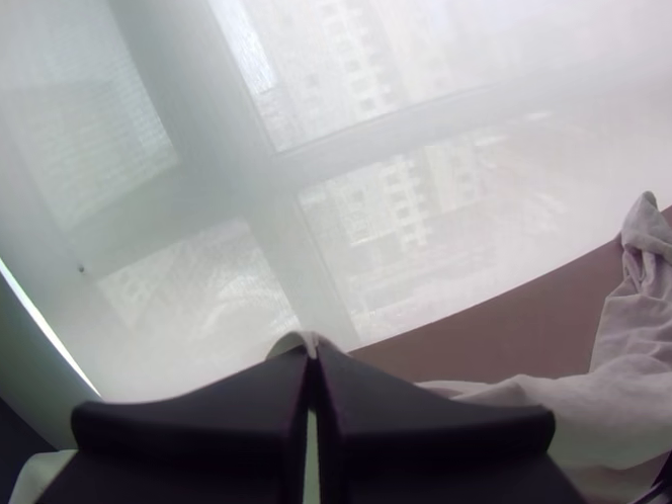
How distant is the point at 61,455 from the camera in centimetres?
35.7

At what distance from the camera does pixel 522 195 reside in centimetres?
55.8

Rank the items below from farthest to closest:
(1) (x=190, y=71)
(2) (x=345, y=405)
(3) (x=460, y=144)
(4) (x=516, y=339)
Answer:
(3) (x=460, y=144), (1) (x=190, y=71), (4) (x=516, y=339), (2) (x=345, y=405)

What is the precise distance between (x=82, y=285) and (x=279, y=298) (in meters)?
0.380

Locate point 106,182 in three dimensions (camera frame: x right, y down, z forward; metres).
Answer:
(-0.355, -0.112, 0.453)

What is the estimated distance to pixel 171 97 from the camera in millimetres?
423

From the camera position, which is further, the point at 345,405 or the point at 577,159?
the point at 577,159

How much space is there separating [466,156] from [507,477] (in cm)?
56.1

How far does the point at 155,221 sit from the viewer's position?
0.494 metres

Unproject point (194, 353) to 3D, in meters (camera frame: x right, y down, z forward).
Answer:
(-0.270, 0.195, 0.612)

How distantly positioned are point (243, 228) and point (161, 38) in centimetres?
32.1

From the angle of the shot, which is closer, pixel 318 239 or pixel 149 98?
pixel 149 98

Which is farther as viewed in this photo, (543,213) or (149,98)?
(543,213)

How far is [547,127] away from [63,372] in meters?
1.166

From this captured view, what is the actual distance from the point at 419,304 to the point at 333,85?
0.407 metres

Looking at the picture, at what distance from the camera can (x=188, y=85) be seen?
42.0 centimetres

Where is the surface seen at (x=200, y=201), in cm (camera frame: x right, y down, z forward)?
(-20.3, -7.7, 49.6)

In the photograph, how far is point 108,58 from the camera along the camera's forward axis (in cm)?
37.4

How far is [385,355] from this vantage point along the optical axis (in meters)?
0.371

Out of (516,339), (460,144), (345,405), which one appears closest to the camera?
(345,405)

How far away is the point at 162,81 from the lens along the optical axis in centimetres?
41.0

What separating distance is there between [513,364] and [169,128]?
1.714 ft

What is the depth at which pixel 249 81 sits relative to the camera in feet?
1.427
